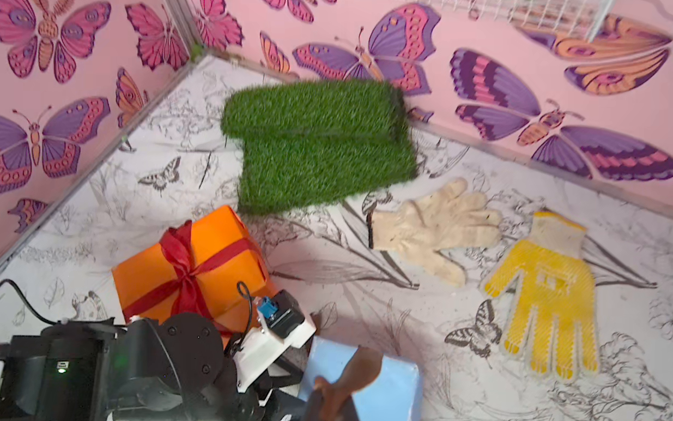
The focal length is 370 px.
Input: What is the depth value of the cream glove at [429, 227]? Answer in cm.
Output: 60.6 cm, roughly.
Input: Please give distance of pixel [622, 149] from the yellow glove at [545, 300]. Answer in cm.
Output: Best guess: 26.4 cm.
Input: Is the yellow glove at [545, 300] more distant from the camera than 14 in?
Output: Yes
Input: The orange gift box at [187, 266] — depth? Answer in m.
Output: Around 0.481 m.
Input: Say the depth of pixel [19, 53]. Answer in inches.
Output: Roughly 24.1 in.
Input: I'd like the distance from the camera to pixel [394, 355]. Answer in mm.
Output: 525 mm, roughly.
